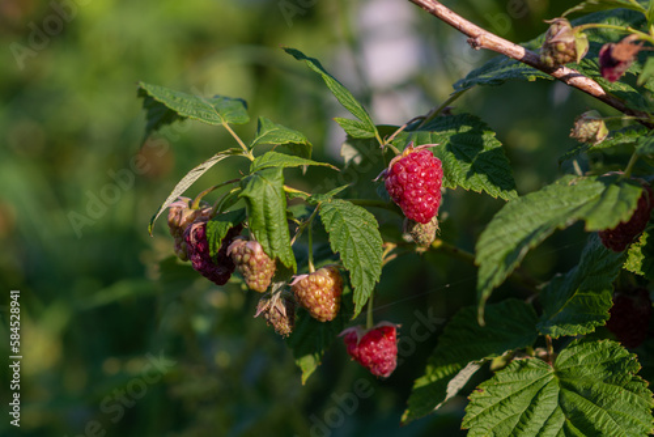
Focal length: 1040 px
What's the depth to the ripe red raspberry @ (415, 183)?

Around 29.7 centimetres.

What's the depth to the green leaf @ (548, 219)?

Around 25.8 centimetres.

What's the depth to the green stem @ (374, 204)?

Around 32.5 centimetres.

